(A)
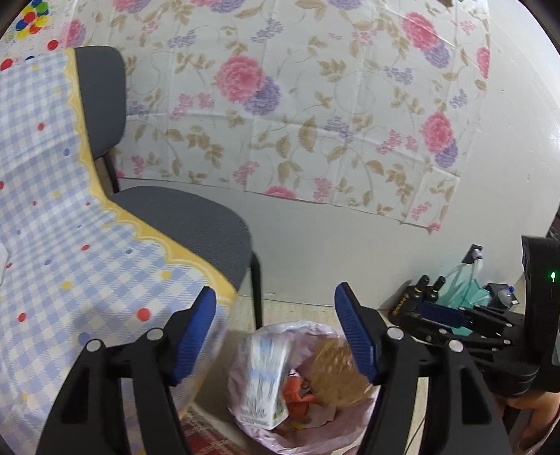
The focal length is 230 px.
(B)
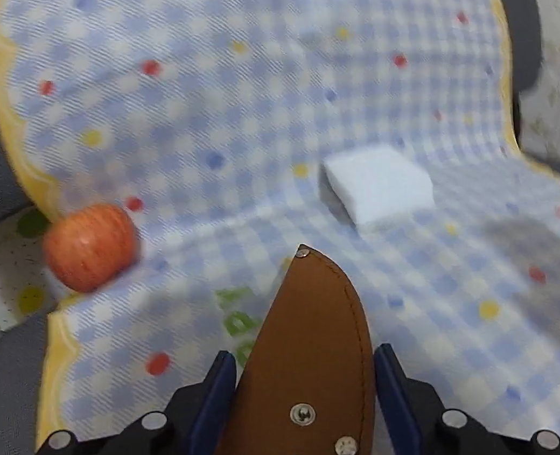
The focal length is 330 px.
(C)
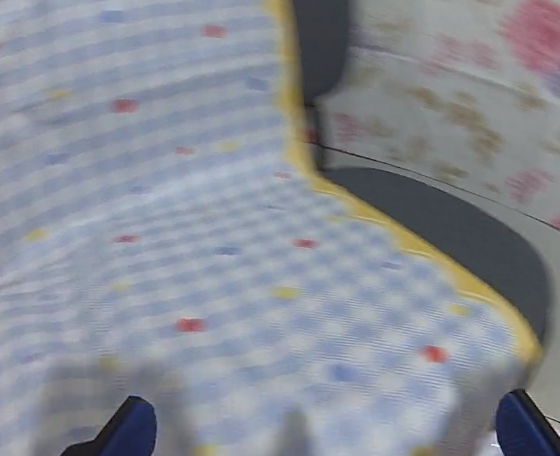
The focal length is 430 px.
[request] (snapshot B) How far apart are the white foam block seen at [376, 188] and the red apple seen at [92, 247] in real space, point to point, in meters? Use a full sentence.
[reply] The distance separating the white foam block seen at [376, 188] and the red apple seen at [92, 247] is roughly 0.226 metres.
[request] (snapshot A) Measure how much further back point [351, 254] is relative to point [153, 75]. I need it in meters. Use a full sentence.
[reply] The camera's distance to point [351, 254] is greater than its distance to point [153, 75] by 0.271 metres.
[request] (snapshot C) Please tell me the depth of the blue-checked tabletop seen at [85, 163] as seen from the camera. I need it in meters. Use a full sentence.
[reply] The blue-checked tabletop seen at [85, 163] is at a depth of 0.419 metres.
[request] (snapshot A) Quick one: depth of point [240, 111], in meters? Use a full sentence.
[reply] From the lens, point [240, 111] is about 0.453 metres away.
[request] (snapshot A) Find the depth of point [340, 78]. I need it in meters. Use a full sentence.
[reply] Point [340, 78] appears at a camera distance of 0.401 metres.
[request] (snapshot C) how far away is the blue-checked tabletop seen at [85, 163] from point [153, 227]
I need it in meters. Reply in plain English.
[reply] Straight-line distance, point [153, 227] to the blue-checked tabletop seen at [85, 163]: 0.105 metres.
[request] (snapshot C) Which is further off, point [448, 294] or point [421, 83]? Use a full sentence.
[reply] Ranking point [448, 294] and point [421, 83] by depth, the farther comes out as point [421, 83].
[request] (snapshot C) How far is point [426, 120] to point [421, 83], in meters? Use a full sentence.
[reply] As the crow flies, point [426, 120] to point [421, 83] is 0.061 metres.
